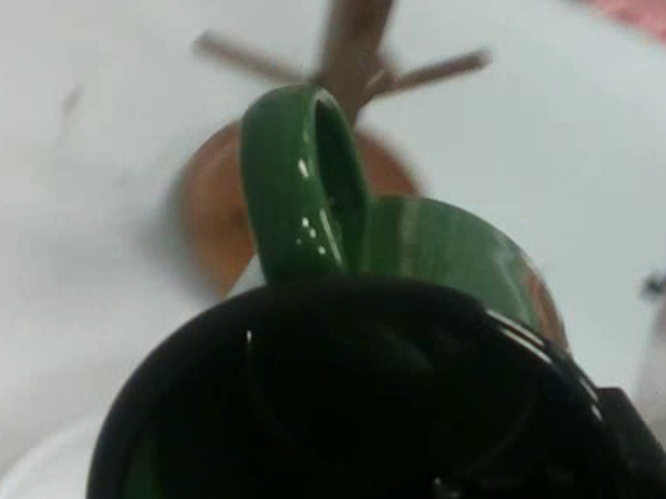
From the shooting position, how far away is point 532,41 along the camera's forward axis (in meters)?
0.73

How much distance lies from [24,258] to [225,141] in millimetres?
130

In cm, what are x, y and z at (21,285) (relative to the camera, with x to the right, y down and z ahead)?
(-16.7, 2.0, 57.2)

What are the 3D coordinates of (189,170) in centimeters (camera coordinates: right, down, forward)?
(-8.3, -4.6, 61.0)

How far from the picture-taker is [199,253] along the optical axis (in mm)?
587

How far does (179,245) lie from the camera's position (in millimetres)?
601

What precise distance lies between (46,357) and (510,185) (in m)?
0.30

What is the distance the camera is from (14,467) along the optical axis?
0.51 metres

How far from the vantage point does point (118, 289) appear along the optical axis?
58.1 centimetres

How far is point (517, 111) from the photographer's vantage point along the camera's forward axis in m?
0.69

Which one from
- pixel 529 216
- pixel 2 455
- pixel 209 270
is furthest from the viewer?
pixel 529 216

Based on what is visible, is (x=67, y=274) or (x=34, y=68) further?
(x=34, y=68)

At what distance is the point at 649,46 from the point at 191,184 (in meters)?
0.36

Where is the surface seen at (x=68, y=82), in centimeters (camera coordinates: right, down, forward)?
(-15.9, -10.2, 64.3)

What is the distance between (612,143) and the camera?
2.276 feet

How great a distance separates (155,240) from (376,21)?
228 millimetres

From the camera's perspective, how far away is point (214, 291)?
1.918ft

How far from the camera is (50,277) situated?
1.892 feet

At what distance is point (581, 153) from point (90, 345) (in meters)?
0.34

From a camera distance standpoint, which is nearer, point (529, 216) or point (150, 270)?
point (150, 270)

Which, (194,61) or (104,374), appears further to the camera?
(194,61)

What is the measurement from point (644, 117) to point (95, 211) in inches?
14.79

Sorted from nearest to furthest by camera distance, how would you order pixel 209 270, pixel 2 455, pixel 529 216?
pixel 2 455 < pixel 209 270 < pixel 529 216
